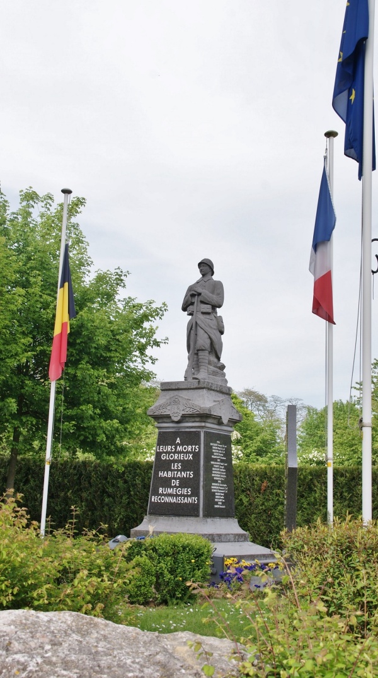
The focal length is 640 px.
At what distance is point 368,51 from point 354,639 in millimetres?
6970

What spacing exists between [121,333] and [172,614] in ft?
35.1

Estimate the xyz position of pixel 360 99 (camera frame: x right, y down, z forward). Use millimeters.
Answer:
(2133, -2974, 7977)

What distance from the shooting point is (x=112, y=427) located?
51.4 ft

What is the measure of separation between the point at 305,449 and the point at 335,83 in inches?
1375

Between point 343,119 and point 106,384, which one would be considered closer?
point 343,119

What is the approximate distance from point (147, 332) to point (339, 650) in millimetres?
15024

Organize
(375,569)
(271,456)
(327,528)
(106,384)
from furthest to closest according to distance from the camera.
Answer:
(271,456)
(106,384)
(327,528)
(375,569)

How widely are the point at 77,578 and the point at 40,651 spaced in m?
1.79

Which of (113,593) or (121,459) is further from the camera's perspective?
(121,459)

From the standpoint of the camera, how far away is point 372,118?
25.8 feet

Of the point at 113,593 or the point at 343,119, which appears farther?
the point at 343,119

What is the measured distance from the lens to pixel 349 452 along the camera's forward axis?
3347 cm

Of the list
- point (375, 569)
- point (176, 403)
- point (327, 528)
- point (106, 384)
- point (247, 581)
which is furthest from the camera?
point (106, 384)

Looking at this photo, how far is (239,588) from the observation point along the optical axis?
8.45 m

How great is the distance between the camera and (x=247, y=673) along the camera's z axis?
121 inches

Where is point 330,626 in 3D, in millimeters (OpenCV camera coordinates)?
(720, 1463, 3270)

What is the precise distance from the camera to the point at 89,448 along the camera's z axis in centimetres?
1630

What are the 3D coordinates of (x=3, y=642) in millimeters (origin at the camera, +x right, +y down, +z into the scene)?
(-887, 1451, 3068)

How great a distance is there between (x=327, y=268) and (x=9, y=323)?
8139mm

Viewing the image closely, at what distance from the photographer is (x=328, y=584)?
4500mm

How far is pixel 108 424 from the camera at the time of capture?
1551 centimetres

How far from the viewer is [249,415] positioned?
4244 cm
